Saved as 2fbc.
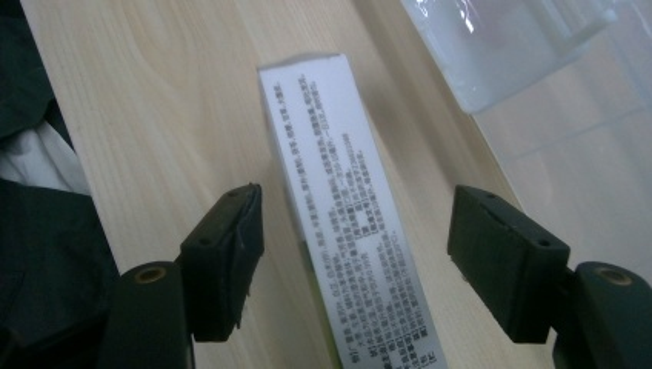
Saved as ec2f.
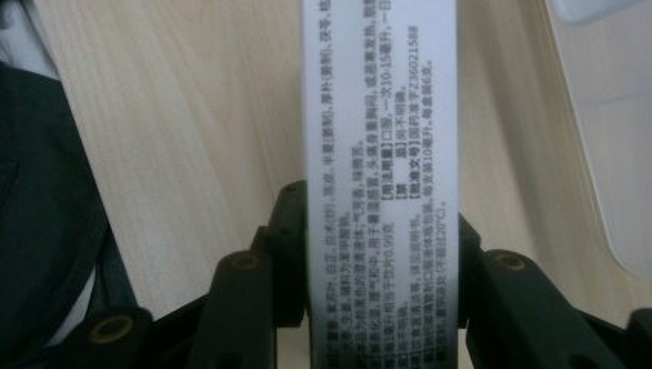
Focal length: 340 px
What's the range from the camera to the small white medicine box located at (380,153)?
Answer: 7cm.
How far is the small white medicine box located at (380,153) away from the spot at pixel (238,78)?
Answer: 10cm.
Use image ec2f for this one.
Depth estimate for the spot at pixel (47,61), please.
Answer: 20cm.
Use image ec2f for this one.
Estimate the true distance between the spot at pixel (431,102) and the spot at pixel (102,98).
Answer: 14cm.
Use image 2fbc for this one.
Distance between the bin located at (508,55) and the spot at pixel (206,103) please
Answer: 15cm.
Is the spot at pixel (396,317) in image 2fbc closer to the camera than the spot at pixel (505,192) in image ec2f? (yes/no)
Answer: Yes.
